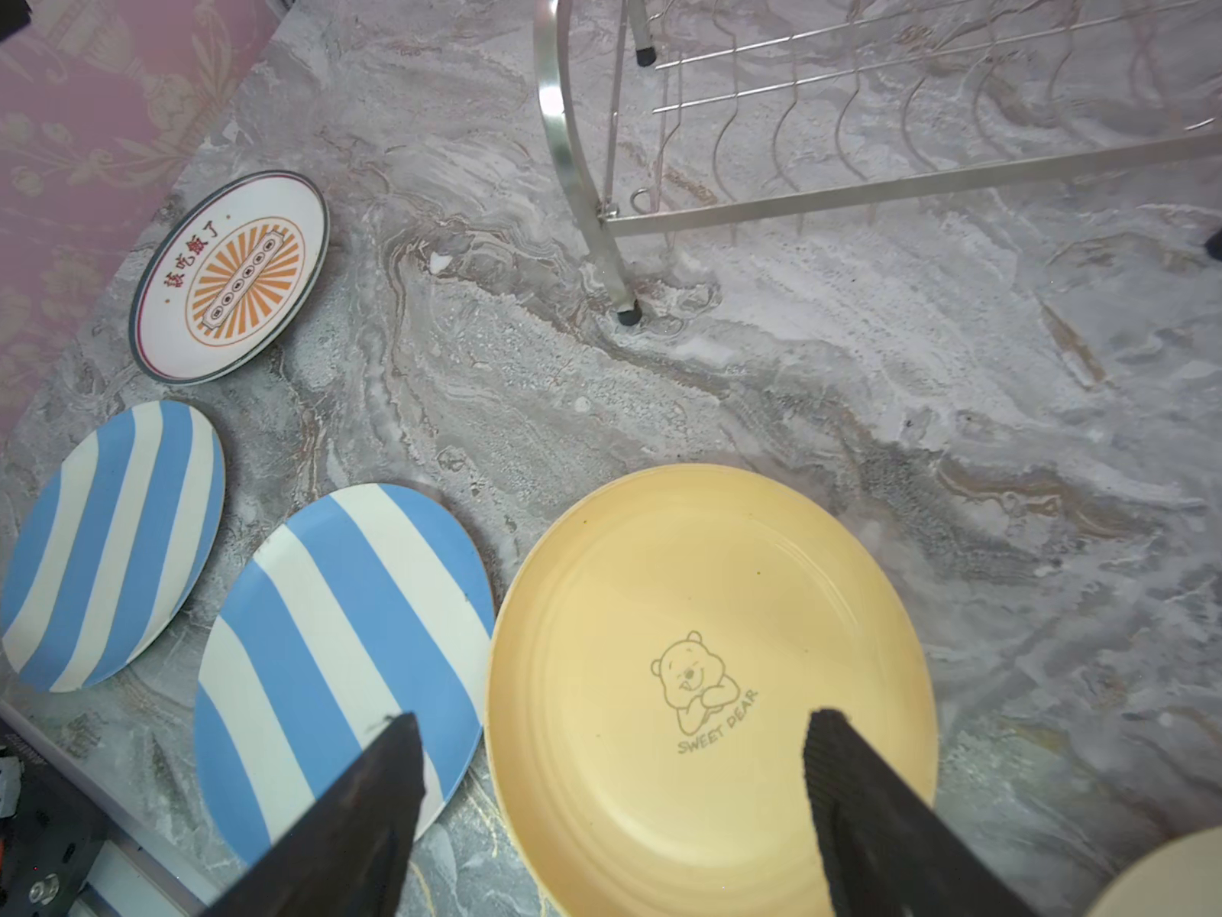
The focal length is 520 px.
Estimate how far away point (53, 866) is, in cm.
30.8
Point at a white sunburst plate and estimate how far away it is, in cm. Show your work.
Location: (227, 281)
Edge pixels: (149, 373), (309, 182)
Span in pixels = √((309 − 149)² + (373 − 182)²) = 249 px
Actual span ≈ 20.0 cm
Distance = focal length × actual span / span in pixels = 520 × 20.0 / 249 = 41.8 cm
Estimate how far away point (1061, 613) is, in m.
0.229
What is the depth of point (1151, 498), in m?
0.235
